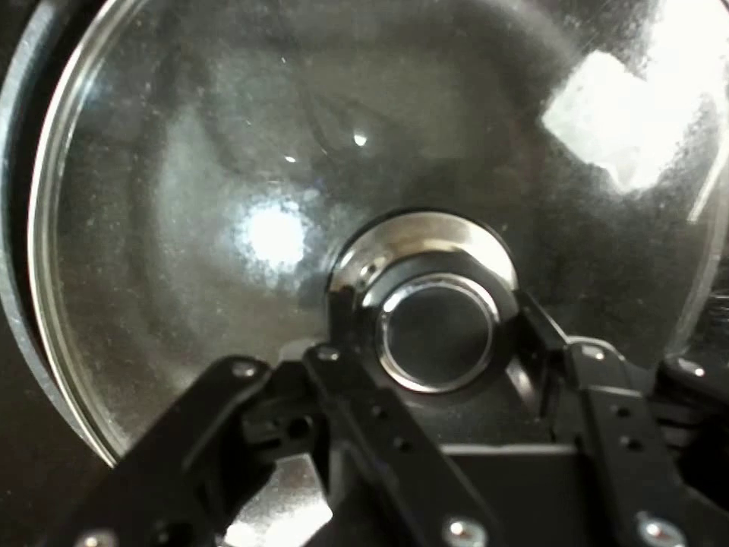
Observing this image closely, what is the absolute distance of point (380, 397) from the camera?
102 millimetres

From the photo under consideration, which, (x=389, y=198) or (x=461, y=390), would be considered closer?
(x=461, y=390)

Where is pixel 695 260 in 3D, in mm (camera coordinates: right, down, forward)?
(131, -5, 230)

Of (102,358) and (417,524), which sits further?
(102,358)

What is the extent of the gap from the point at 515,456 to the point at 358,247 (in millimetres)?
85

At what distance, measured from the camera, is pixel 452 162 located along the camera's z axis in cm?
24.7

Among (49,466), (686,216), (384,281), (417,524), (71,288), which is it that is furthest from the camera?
(49,466)

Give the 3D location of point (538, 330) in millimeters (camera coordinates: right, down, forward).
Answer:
(44, 15, 146)

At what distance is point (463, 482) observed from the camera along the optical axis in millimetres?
79

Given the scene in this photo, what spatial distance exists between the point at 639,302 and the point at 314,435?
0.182 metres

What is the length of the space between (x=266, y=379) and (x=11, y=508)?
273 millimetres

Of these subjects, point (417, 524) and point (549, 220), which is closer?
point (417, 524)

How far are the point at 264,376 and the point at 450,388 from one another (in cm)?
6.1

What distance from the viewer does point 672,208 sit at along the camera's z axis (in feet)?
0.760

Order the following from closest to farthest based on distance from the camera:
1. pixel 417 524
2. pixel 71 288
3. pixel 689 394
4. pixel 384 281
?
pixel 417 524 < pixel 689 394 < pixel 384 281 < pixel 71 288

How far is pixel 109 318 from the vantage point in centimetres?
21.4

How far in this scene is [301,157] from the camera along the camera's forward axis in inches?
9.54

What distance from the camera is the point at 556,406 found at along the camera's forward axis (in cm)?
13.5

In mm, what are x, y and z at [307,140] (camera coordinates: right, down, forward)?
(-25, -57, 241)

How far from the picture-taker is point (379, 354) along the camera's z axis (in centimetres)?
15.3

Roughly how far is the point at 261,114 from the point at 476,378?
0.476 ft

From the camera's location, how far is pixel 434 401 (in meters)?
0.157

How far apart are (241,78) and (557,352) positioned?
0.549ft
